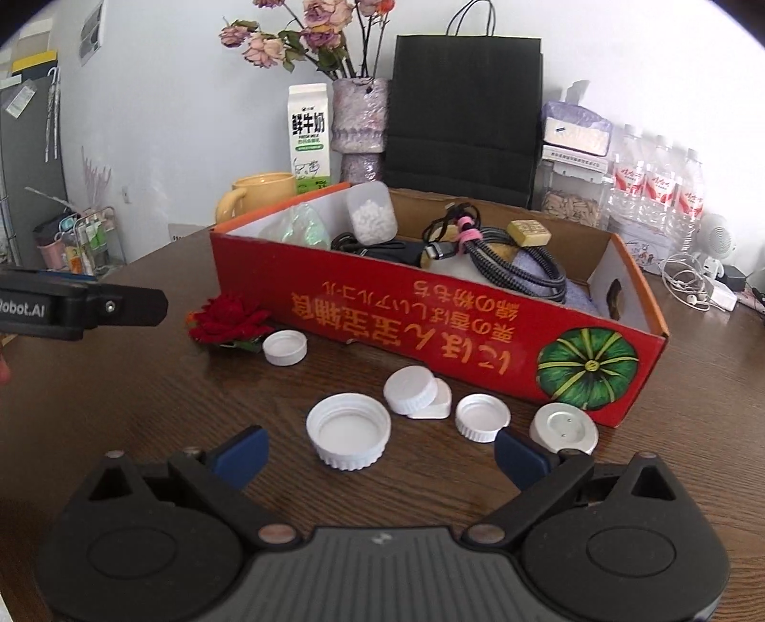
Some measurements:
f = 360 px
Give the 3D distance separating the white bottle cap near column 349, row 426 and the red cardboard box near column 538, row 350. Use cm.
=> 10.8
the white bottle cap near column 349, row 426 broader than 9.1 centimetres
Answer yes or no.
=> no
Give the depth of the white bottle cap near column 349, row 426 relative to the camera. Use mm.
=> 172
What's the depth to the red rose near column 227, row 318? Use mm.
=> 225
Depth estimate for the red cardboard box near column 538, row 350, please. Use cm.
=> 18.1
